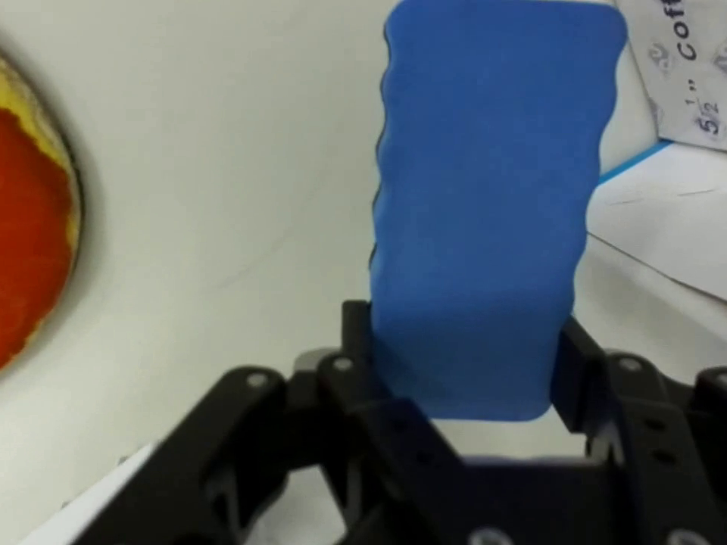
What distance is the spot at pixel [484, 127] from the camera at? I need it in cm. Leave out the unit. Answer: 12.9
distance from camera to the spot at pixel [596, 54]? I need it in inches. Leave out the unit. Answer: 4.9
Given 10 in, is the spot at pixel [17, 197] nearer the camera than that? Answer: Yes.
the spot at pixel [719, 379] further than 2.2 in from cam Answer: Yes.
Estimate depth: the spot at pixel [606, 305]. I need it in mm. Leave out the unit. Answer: 259
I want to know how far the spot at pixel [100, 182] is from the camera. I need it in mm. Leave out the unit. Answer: 200
